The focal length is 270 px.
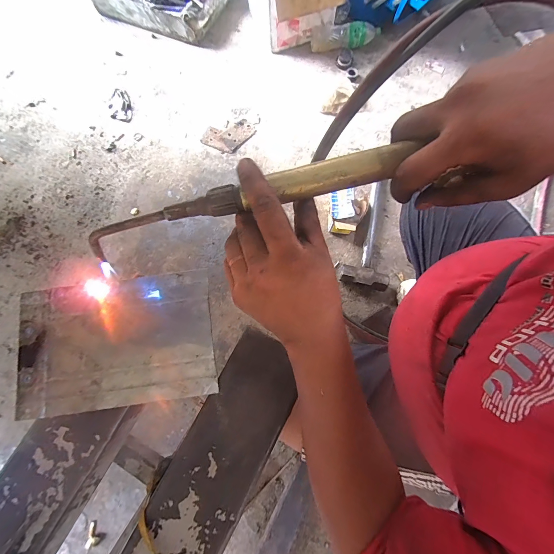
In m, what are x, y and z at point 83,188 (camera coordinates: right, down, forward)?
(-0.686, -0.312, 0.970)

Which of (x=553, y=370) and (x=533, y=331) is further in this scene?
(x=533, y=331)

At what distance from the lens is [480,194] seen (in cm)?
21.3

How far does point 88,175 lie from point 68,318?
0.849 meters

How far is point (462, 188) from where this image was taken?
21.6 cm

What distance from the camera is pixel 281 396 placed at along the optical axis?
1.103 feet

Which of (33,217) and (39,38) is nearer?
(33,217)

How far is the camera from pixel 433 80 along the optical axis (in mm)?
1022

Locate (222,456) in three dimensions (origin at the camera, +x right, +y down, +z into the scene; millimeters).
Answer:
(-63, 207, 316)

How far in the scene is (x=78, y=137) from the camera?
1021mm

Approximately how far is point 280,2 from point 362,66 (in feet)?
1.146

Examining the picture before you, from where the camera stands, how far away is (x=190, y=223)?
93.3cm

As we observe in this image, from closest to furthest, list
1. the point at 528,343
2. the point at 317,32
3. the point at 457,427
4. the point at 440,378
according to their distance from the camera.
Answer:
the point at 528,343 < the point at 457,427 < the point at 440,378 < the point at 317,32

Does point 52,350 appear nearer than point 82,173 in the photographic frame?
Yes

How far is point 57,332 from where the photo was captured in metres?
0.358

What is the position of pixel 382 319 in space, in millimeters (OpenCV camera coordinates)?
(303, 122, 789)

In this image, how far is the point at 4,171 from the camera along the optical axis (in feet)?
3.245

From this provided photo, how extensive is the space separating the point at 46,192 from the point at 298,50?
1.070 meters

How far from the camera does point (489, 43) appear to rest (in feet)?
3.449

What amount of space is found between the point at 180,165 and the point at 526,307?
40.40 inches

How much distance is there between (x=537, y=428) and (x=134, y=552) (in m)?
0.397

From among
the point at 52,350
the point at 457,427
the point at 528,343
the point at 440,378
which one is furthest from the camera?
the point at 52,350

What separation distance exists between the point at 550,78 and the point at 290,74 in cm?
111.5
